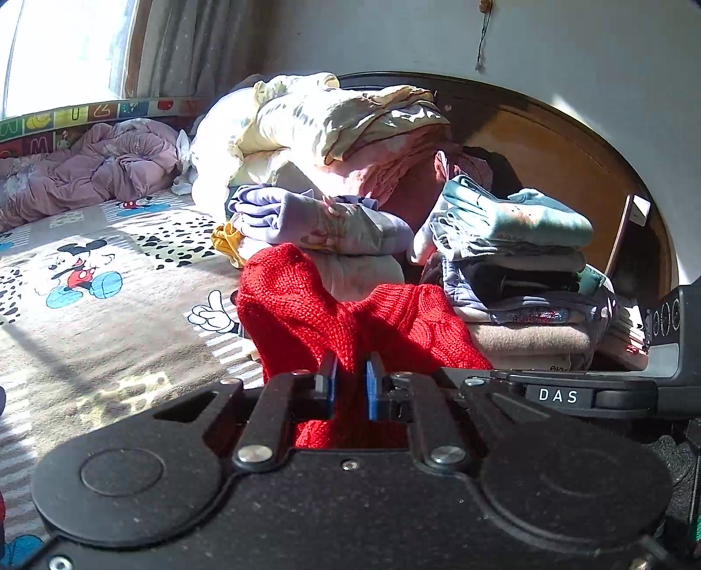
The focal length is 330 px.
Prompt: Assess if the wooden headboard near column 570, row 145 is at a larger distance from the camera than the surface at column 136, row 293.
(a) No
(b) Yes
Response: (b) Yes

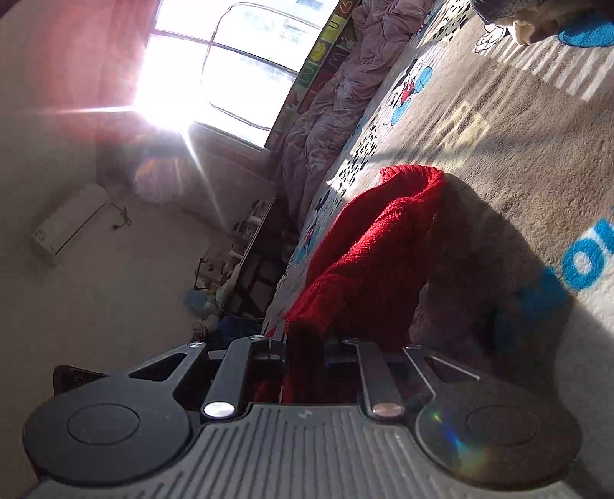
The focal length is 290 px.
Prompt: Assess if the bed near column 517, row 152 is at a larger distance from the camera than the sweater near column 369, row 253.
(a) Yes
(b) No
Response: (a) Yes

